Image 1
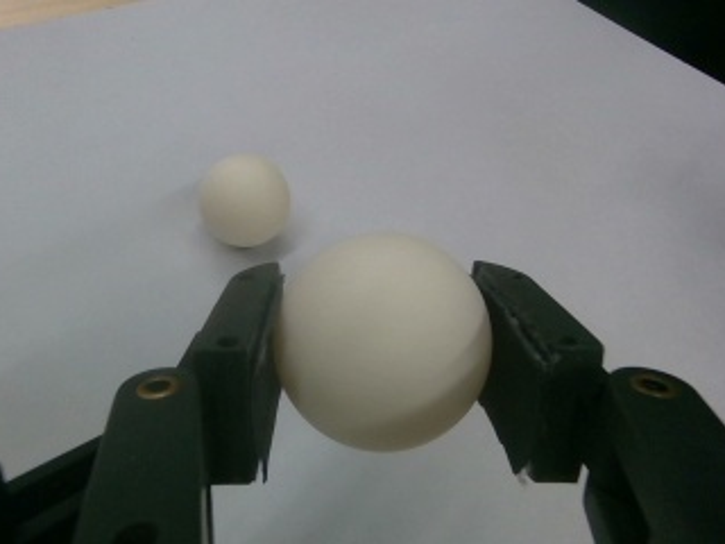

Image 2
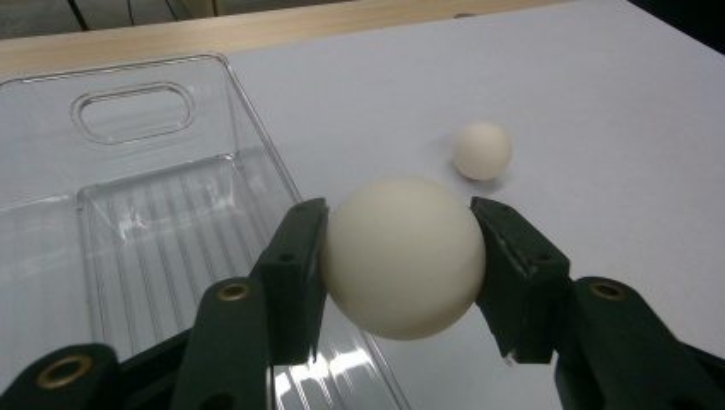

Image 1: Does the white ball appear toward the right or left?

Left

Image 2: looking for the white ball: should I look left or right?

Right

